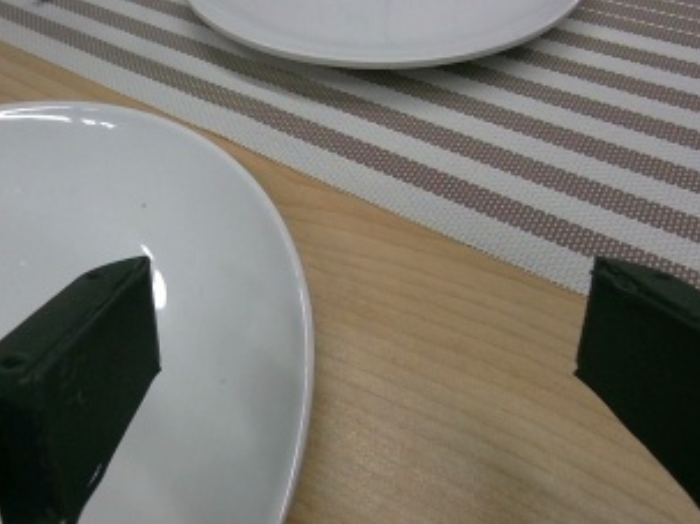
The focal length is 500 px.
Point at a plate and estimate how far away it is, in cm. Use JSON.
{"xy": [354, 19], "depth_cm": 23.8}
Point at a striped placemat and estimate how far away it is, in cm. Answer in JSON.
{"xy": [613, 141], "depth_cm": 18.7}
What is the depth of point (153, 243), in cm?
15.6
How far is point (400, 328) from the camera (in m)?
0.146
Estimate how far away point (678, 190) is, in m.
0.171
